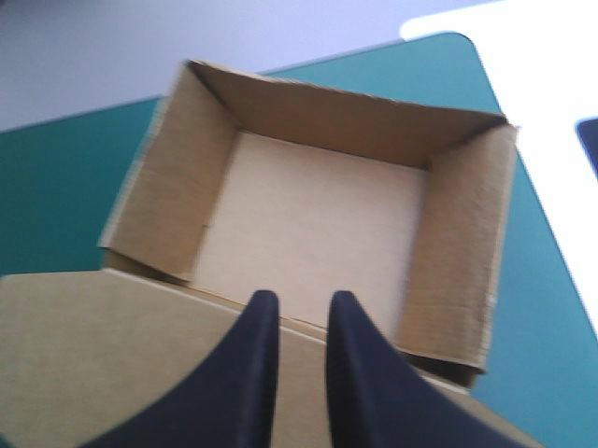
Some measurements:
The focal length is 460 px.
<question>How far away does the point at (341, 227) sit from the point where this was shot? (Unit: inches) Just the number.</question>
<answer>17.1</answer>
<question>Compare the point at (406, 193) with the point at (45, 127): which one is closer to the camera?</question>
<answer>point at (406, 193)</answer>
<question>Is the point at (214, 401) nearer to the point the photo was taken from than the point at (306, 274)?</question>
<answer>yes</answer>
<question>More than 1.1 inches between the camera and the point at (436, 424)?</question>
<answer>yes</answer>
<question>I want to know how far the point at (155, 418) is from the camera. (Unit: inches) Just the number.</question>
<answer>2.6</answer>
<question>Distance from the point at (214, 401) to the point at (406, 193)? (Unit: inches) Just the number.</question>
<answer>15.2</answer>
